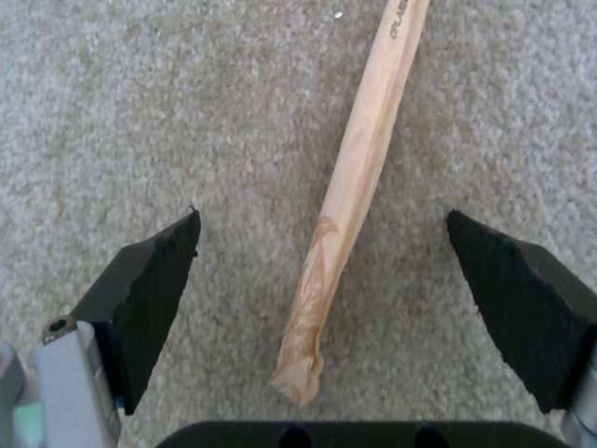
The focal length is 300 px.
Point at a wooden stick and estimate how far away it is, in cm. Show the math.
Location: (364, 150)
Endpoints: (327, 191), (369, 204)
Apparent span = sqrt((369 - 327)^2 + (204 - 191)^2) = 44 px
Actual span: about 1.6 cm
Depth = focal length * actual span / apparent span = 300 * 1.6 / 44 = 10.9 cm
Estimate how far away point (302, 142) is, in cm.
12.9
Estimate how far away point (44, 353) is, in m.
0.061
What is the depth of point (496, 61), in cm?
12.6
